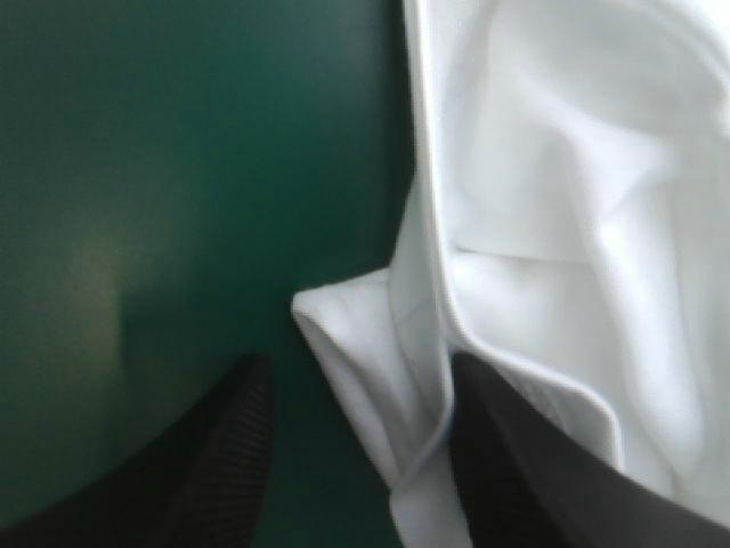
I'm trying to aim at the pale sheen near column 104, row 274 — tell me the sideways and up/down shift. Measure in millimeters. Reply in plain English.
Needs 54 mm to the left and 26 mm up to point at the pale sheen near column 104, row 274.
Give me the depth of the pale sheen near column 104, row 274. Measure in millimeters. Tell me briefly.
Roughly 115 mm from the viewpoint.
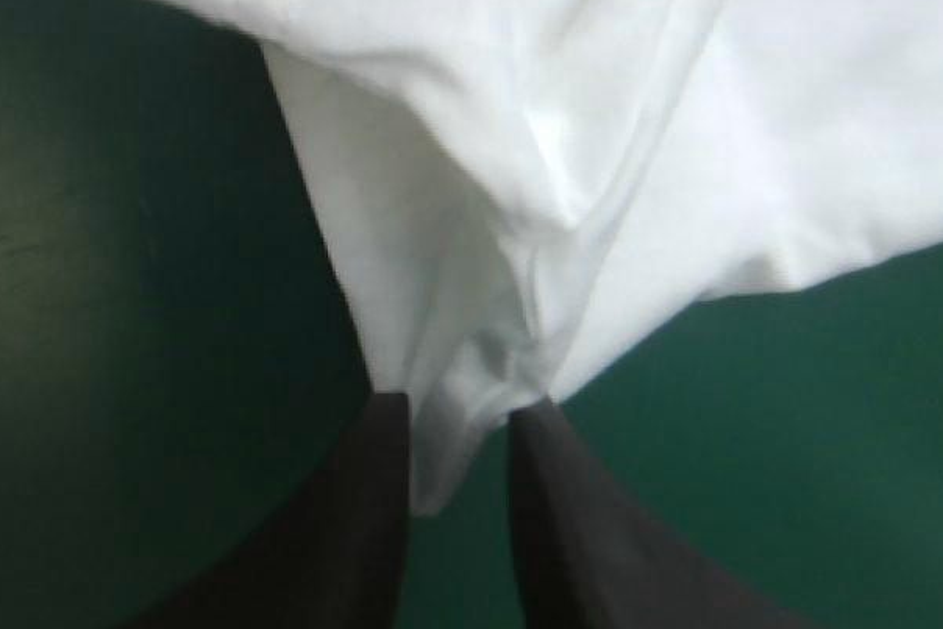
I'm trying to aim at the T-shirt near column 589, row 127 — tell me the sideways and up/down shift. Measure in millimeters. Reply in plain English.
Needs 15 mm to the right and 52 mm up to point at the T-shirt near column 589, row 127.
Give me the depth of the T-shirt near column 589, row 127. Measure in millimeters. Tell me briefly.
Roughly 95 mm from the viewpoint.
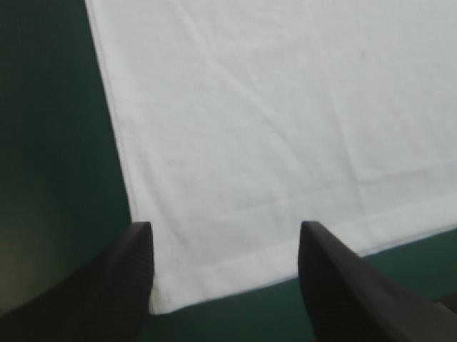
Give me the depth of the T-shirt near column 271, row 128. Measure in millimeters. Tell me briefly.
Roughly 256 mm from the viewpoint.
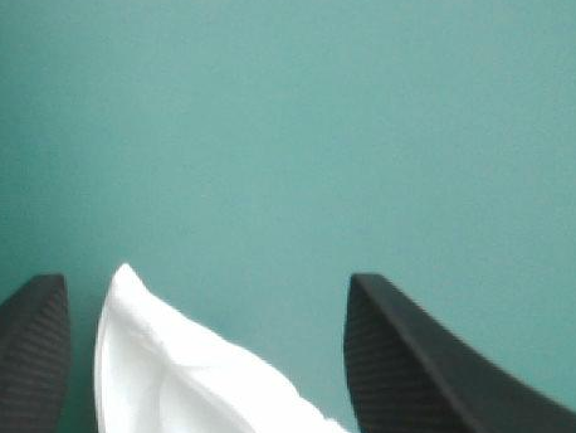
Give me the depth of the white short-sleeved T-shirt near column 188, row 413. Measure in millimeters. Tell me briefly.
Roughly 183 mm from the viewpoint.
